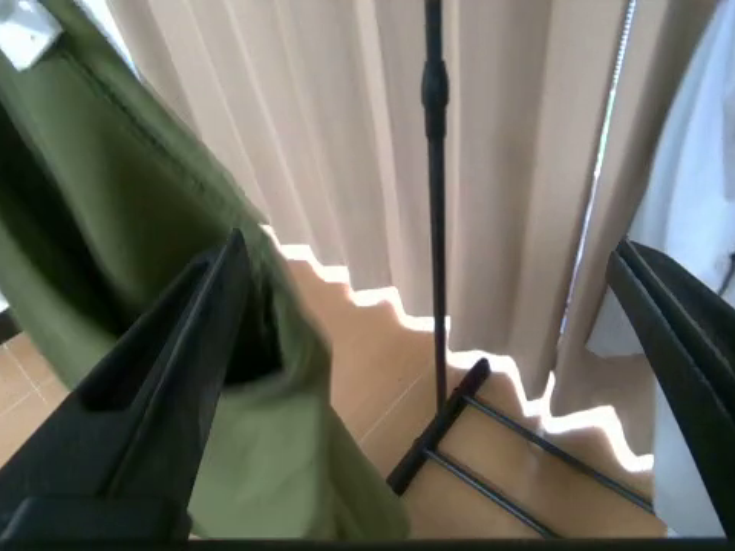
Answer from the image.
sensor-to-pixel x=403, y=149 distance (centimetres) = 89.0
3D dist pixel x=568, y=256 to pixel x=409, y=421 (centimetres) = 54.8
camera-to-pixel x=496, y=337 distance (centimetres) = 111.3
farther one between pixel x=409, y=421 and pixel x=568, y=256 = pixel x=409, y=421
